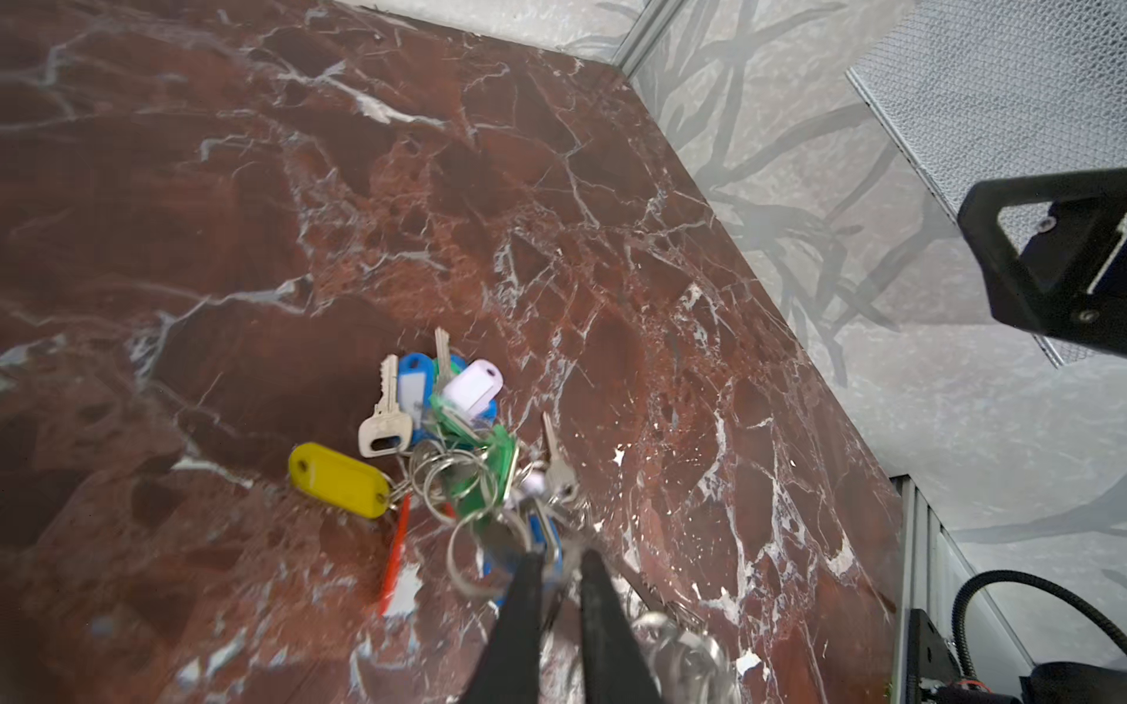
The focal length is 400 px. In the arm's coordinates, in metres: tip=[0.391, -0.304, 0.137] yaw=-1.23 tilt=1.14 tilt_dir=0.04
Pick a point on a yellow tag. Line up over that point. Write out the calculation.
Yellow tag: at (334, 477)
Where the gripper would land: (410, 604)
Error right in the image: about -0.045 m
Error up in the image: about 0.043 m
Image right, in the arm's axes = (cos(yaw), sin(yaw)) = (cos(-1.23), sin(-1.23)) = (0.334, -0.942)
Image up, in the arm's axes = (-sin(yaw), cos(yaw)) = (0.942, 0.334)
Move = error right * image right + error up * image up = -0.045 * (0.334, -0.942) + 0.043 * (0.942, 0.334) = (0.025, 0.057) m
Target = tip + move = (0.391, -0.304) + (0.025, 0.057) = (0.416, -0.247) m
Distance to move = sqrt(0.025^2 + 0.057^2) = 0.062 m
Lined up to begin with (within 0.02 m)? 0.062 >= 0.02, so no
